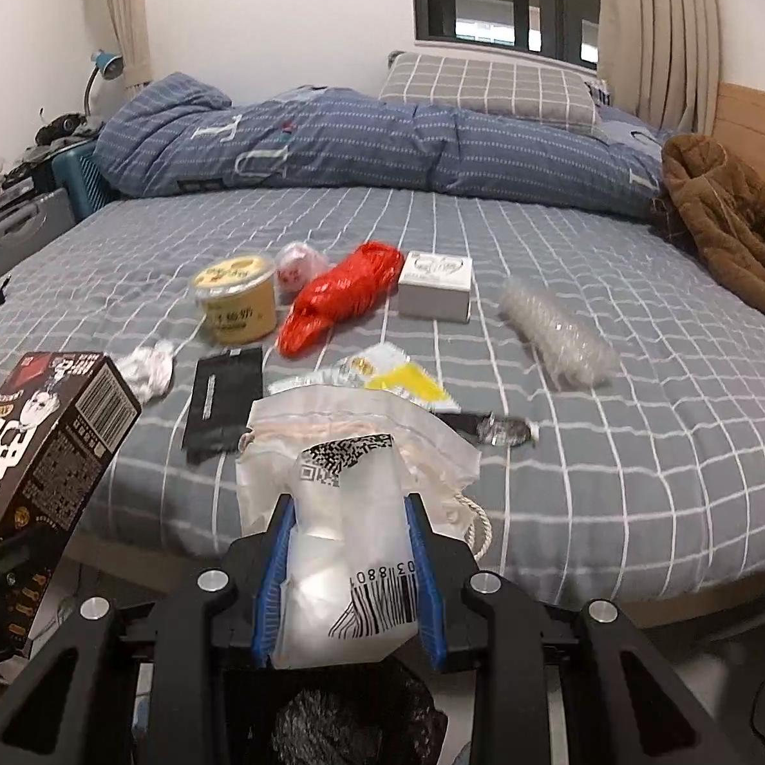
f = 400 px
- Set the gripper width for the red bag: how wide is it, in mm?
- ~48 millimetres.
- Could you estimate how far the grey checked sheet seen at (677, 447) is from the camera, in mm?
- ~253 millimetres.
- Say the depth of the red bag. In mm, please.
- ~347 millimetres.
